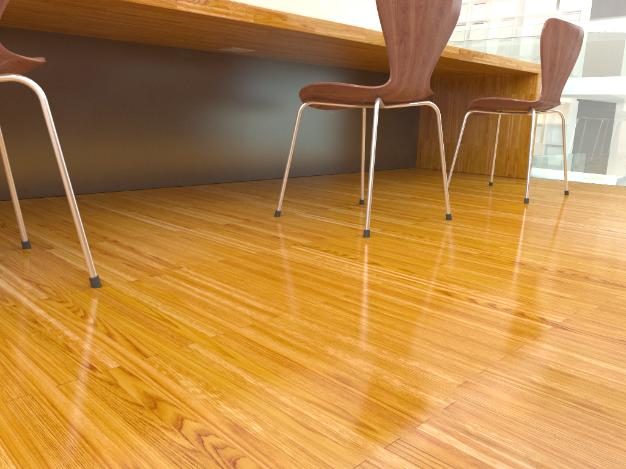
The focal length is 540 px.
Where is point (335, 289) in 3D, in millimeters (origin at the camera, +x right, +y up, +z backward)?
(42, -101, -999)

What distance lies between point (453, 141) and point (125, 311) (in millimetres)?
2744

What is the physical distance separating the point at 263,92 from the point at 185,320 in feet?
6.08

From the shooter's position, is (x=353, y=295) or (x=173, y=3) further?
(x=173, y=3)

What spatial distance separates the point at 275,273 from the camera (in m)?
1.09

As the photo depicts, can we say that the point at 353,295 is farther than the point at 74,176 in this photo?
No

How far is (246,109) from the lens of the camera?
8.05 feet

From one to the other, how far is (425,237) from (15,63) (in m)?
1.01

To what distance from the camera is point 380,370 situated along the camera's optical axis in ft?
2.25

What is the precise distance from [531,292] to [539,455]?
0.54m

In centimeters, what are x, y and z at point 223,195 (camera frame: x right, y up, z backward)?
(-34, 15, -207)

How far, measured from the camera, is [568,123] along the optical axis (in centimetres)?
290

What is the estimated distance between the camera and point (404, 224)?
5.32 feet

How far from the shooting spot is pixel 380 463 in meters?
0.50

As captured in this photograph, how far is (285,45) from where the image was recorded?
1996 mm

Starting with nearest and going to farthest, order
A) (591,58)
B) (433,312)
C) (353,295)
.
(433,312) → (353,295) → (591,58)

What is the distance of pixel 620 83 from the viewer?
2.72m

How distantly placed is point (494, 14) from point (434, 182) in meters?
11.8

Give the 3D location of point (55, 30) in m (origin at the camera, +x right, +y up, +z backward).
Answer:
(-0.84, 0.67, -1.78)

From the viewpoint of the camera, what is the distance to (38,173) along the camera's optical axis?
1878 millimetres

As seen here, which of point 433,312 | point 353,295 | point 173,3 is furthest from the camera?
point 173,3

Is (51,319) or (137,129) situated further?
(137,129)

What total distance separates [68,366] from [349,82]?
2.48m
